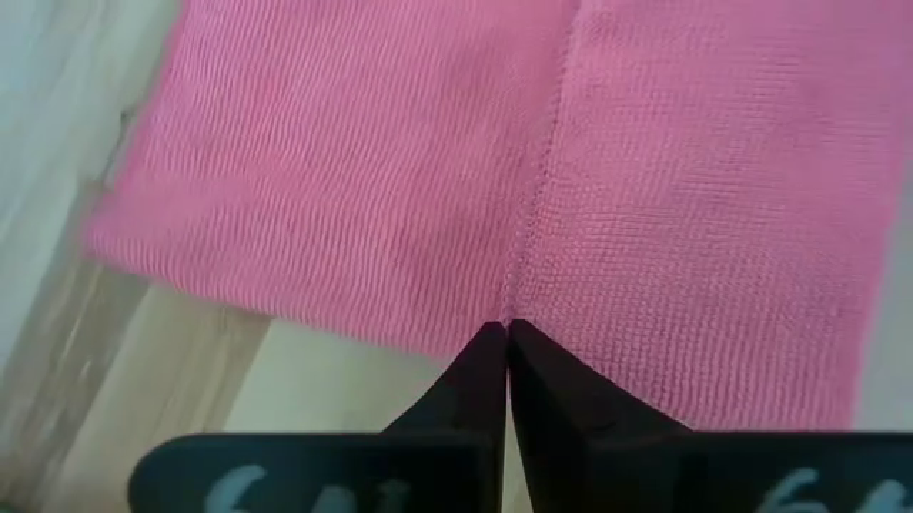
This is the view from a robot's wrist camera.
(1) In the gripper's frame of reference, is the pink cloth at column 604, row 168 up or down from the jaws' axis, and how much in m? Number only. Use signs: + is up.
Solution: 0.036
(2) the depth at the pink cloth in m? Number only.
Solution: 0.127
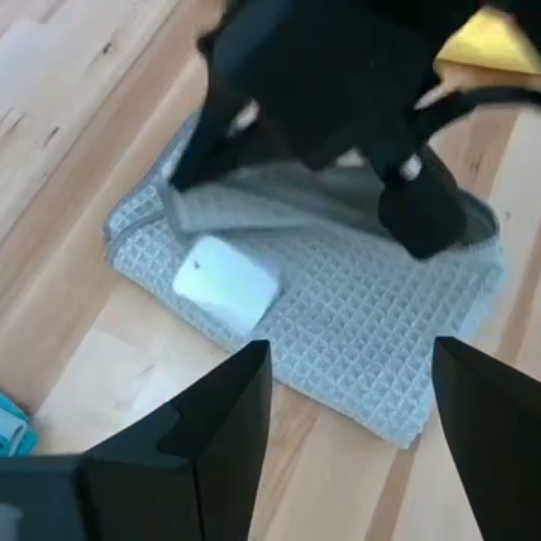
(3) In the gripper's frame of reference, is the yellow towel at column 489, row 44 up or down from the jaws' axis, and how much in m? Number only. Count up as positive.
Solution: 0.090
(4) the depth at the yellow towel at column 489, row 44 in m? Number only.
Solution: 0.322
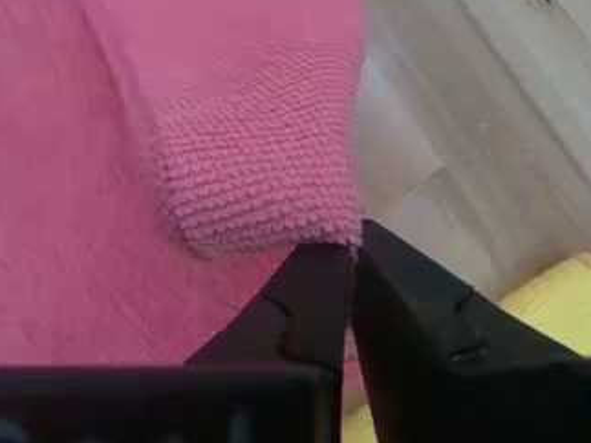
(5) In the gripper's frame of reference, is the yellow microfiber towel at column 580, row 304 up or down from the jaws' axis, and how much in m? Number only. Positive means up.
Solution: -0.047
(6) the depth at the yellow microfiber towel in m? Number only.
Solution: 0.167
